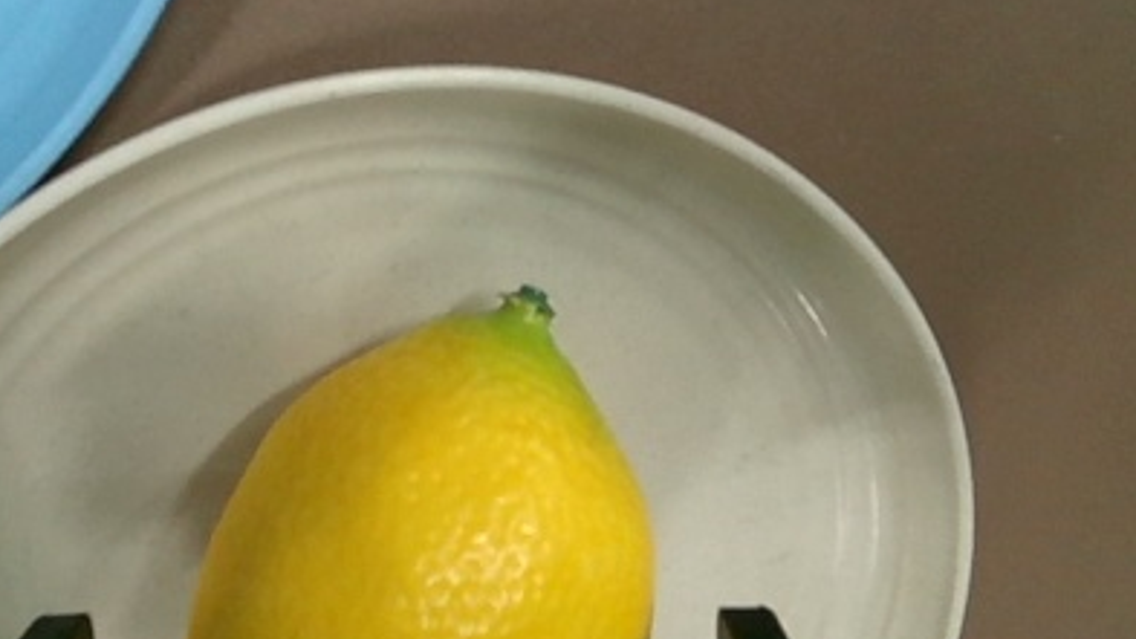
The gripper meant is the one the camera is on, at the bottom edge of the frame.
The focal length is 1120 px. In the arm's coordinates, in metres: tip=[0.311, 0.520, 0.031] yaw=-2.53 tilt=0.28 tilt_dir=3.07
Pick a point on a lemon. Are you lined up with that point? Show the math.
Lemon: pixel (420, 617)
Spot straight below the gripper: (410, 631)
Error right in the image: about -0.003 m
Error up in the image: about 0.023 m
Image right, in the arm's axes = (cos(yaw), sin(yaw)) = (cos(-2.53), sin(-2.53)) = (-0.819, -0.574)
Image up, in the arm's axes = (-sin(yaw), cos(yaw)) = (0.574, -0.819)
Move = error right * image right + error up * image up = -0.003 * (-0.819, -0.574) + 0.023 * (0.574, -0.819) = (0.016, -0.017) m
New position = tip + move = (0.311, 0.520) + (0.016, -0.017) = (0.327, 0.503) m
Distance to move = sqrt(0.016^2 + (-0.017)^2) = 0.023 m
Lined up (within 0.02 m)? 0.023 >= 0.02, so no
